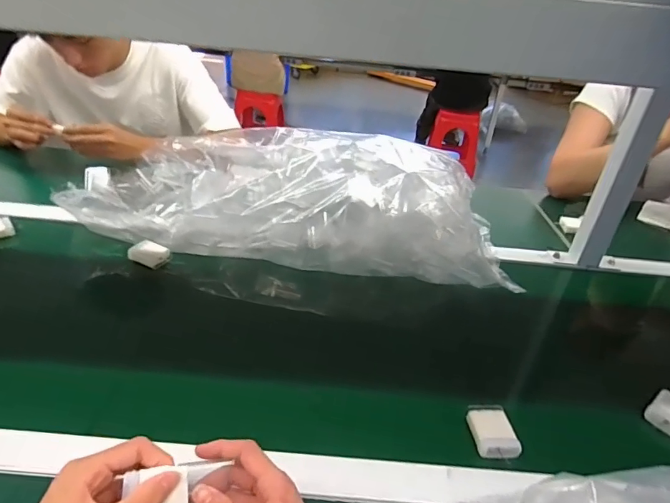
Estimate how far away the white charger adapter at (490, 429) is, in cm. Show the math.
Edges: (468, 407), (519, 455)
Actual span ~ 7.4 cm
Apparent span = sqrt((519 - 468)**2 + (455 - 407)**2) = 70 px
Focal length ~ 450 px
Depth = focal length * actual span / apparent span = 450 * 7.4 / 70 = 47.6 cm
